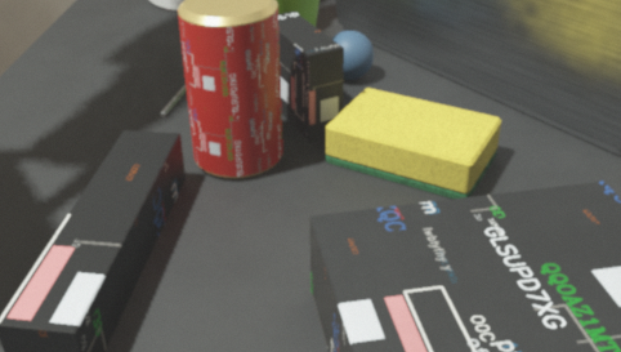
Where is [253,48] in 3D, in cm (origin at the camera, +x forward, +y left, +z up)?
(45.8, 3.7, 8.2)

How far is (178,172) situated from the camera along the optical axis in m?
0.493

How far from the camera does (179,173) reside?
0.497 m

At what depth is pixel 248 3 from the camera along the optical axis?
46.5 centimetres

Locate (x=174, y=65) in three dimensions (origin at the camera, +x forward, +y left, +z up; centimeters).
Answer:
(67.3, 12.9, 10.5)

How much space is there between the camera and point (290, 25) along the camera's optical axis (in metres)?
0.559

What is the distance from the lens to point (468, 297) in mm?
336

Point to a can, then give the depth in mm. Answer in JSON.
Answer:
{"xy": [232, 80], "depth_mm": 465}

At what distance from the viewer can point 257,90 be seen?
0.476 meters

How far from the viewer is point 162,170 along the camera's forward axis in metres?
0.458

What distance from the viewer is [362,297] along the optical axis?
13.23 inches

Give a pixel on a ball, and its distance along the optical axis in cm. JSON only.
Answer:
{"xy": [354, 53], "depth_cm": 61.3}
